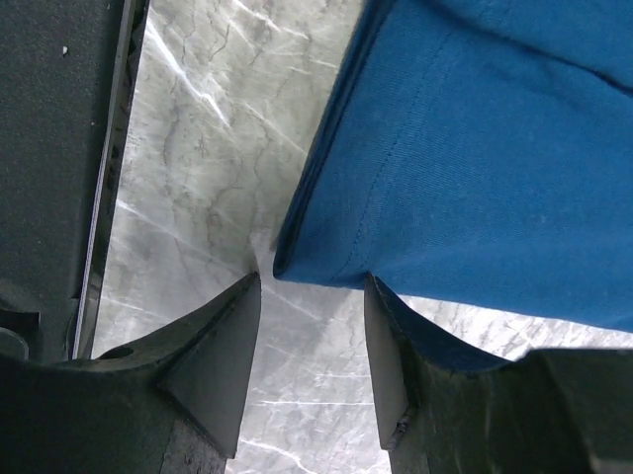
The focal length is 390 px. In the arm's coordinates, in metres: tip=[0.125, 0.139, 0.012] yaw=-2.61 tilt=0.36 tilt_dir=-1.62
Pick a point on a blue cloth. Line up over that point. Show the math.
Blue cloth: at (467, 178)
Spot straight below the gripper: (309, 280)
Error right in the image: about 0.060 m
Error up in the image: about 0.037 m
Image right, in the arm's axes = (cos(yaw), sin(yaw)) = (cos(-2.61), sin(-2.61)) = (-0.862, -0.507)
Image up, in the arm's axes = (-sin(yaw), cos(yaw)) = (0.507, -0.862)
Move = error right * image right + error up * image up = 0.060 * (-0.862, -0.507) + 0.037 * (0.507, -0.862) = (-0.033, -0.062) m
New position = tip + move = (0.125, 0.139) + (-0.033, -0.062) = (0.092, 0.077) m
Length of the move = sqrt((-0.033)^2 + (-0.062)^2) = 0.070 m
Lined up already (within 0.02 m)? 0.070 >= 0.02, so no
